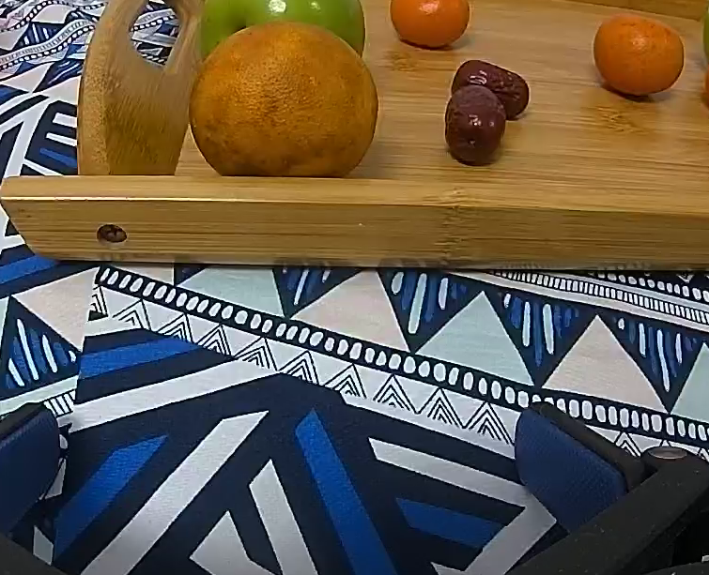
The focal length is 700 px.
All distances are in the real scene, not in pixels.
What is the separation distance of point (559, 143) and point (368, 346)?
0.388 feet

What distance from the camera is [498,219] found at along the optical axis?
182 millimetres

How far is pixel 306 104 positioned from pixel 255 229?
0.035 metres

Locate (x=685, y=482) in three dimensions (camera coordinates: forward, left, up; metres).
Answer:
(0.086, -0.046, -0.027)

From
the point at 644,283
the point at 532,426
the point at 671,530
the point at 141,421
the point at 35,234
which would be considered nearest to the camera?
the point at 671,530

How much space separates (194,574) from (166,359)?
5.8cm

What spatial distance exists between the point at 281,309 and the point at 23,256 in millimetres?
81

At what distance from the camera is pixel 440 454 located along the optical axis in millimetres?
154

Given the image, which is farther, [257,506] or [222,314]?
[222,314]

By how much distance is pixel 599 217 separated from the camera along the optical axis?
183mm

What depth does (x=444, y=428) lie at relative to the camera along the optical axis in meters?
0.160

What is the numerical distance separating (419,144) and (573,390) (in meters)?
0.103

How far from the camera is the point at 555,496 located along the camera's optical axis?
0.407ft

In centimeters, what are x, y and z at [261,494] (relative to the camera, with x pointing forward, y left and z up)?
(14.5, 1.9, -4.5)

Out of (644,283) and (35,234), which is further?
(644,283)

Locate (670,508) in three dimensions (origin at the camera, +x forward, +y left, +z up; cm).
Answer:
(8.1, -4.1, -2.9)

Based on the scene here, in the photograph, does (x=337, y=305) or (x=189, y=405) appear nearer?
(x=189, y=405)

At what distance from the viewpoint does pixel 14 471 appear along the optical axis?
11.0cm

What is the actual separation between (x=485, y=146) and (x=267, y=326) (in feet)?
0.307

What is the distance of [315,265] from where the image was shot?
19.4 cm

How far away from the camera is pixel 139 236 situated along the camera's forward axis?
0.179 meters

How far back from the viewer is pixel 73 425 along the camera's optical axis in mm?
153

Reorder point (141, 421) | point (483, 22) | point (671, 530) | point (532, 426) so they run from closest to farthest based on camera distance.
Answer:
1. point (671, 530)
2. point (532, 426)
3. point (141, 421)
4. point (483, 22)
